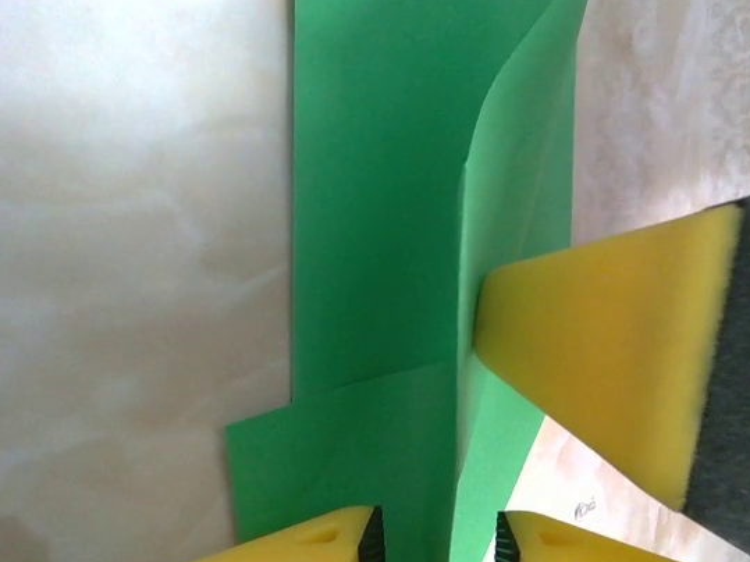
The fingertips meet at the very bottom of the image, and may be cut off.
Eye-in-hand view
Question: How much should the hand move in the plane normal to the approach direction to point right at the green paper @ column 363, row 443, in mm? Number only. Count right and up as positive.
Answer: -14, 11

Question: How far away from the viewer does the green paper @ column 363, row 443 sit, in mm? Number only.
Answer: 99

